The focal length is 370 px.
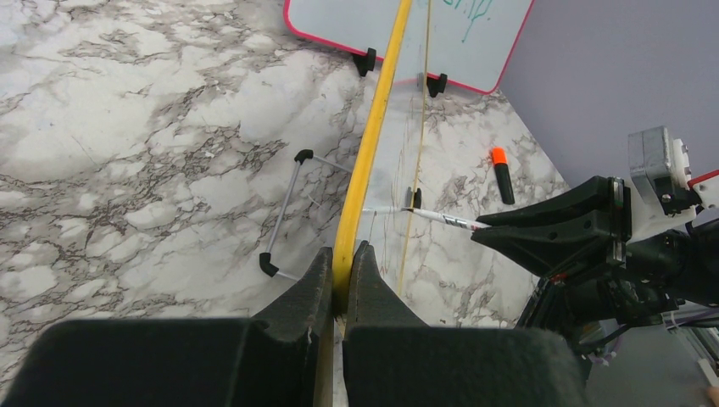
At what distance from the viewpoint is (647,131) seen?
0.26 metres

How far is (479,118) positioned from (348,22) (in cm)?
31.9

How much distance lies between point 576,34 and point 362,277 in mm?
788

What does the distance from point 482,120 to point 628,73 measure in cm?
27.3

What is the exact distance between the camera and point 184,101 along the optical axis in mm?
376

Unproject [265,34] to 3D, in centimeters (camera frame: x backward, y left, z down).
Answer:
(-47.4, 12.6, -22.6)

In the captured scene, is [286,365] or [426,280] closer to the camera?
[286,365]

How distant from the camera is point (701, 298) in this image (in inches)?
12.00

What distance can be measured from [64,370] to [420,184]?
1.672 feet

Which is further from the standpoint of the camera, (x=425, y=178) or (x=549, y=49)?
(x=549, y=49)

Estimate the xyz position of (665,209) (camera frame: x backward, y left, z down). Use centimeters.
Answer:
(-25.0, -20.8, 0.1)

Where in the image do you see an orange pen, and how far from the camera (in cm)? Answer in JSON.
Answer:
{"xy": [502, 174], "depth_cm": 64.0}

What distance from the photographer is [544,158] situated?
2.547 feet

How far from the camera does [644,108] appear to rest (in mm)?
671

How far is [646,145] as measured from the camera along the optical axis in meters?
0.26

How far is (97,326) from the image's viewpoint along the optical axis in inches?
1.34

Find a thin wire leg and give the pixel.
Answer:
(282, 212)

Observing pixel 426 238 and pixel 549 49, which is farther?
pixel 549 49

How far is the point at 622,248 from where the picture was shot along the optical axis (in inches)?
11.08
